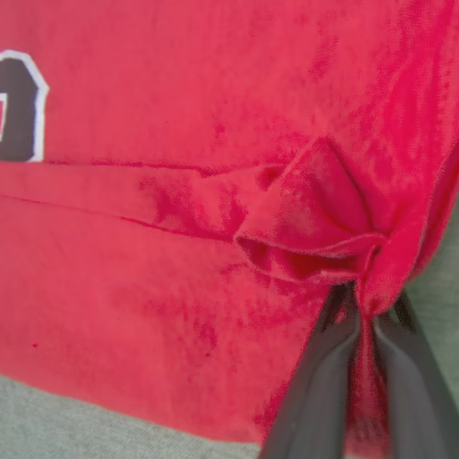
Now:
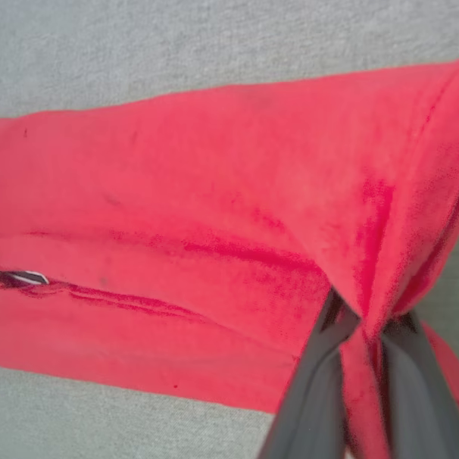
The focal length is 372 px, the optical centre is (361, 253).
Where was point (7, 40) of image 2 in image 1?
out of view
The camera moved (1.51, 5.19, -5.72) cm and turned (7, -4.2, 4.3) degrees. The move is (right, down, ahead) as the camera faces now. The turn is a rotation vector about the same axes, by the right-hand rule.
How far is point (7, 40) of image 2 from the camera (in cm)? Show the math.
Same point in image 1: out of view, so can't triangulate
Depth ~ 24.4 cm
